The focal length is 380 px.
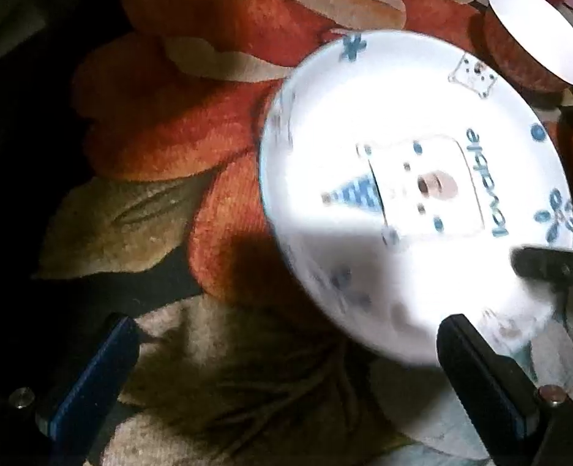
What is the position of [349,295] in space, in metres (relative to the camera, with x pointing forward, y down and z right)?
(0.173, 0.029, 0.029)

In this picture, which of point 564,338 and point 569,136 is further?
point 569,136

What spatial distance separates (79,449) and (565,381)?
0.271m

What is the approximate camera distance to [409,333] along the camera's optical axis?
174 millimetres

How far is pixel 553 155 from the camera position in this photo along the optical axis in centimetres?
18.8

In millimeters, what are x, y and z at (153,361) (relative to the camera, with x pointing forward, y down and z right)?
(166, 62, -63)

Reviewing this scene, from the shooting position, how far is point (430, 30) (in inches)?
10.08

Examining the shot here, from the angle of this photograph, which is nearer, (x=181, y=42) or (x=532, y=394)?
(x=532, y=394)

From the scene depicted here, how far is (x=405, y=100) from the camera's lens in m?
0.208

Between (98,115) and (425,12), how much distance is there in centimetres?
26.4

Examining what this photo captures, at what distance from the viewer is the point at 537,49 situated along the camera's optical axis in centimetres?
25.0

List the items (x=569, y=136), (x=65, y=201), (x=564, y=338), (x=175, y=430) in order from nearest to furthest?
(x=175, y=430), (x=65, y=201), (x=564, y=338), (x=569, y=136)

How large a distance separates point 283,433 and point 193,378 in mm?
51

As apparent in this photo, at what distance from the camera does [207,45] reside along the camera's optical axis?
0.719 ft

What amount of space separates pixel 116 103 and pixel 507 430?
23.4 centimetres

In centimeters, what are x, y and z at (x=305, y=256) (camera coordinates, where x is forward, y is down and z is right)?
(16.9, 1.1, 0.9)

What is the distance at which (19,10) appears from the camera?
19.2 centimetres

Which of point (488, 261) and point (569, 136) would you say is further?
point (569, 136)

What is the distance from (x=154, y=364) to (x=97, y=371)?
0.086 m

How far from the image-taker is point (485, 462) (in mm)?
170

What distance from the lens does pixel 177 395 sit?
0.163 metres

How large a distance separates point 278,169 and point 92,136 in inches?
4.39

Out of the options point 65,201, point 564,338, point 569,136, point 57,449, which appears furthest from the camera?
point 569,136
